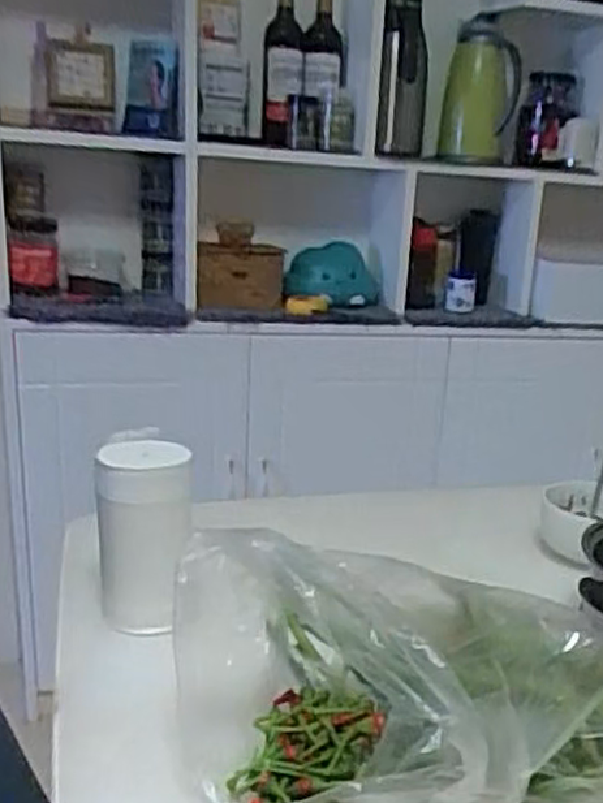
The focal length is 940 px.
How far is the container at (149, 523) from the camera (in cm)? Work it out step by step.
Opposite edges: (142, 435), (142, 635)
Actual span ≈ 15.0 cm
Span in the image = 635 − 435 = 200 px
Depth = focal length × actual span ÷ span in the image = 940 × 15.0 ÷ 200 = 70.5 cm
